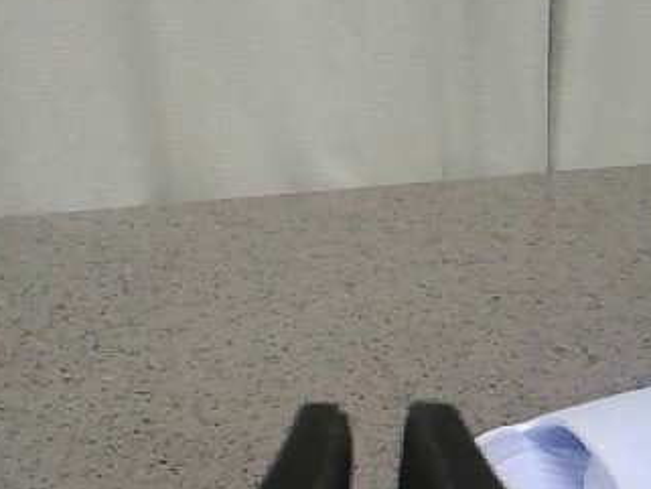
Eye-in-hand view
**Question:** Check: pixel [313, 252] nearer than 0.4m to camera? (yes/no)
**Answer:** no

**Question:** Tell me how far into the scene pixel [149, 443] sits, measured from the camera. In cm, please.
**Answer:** 40.1cm or so.

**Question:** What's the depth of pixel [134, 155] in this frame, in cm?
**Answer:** It's about 59.9cm away.

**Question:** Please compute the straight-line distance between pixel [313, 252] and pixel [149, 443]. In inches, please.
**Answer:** Looks like 7.0in.

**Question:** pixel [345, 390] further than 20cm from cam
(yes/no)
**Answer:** yes

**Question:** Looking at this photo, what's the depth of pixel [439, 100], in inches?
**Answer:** 24.3in or so.

